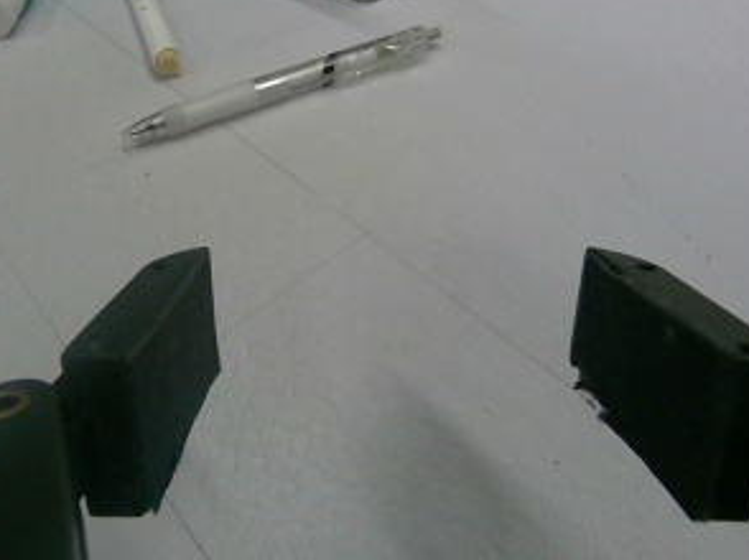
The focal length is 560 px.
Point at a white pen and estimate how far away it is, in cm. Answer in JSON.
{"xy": [347, 64], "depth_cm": 23.9}
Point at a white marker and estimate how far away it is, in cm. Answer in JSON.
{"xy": [161, 44], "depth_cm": 24.3}
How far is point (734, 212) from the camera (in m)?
0.187
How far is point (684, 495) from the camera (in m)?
0.074
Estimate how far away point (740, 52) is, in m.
0.253
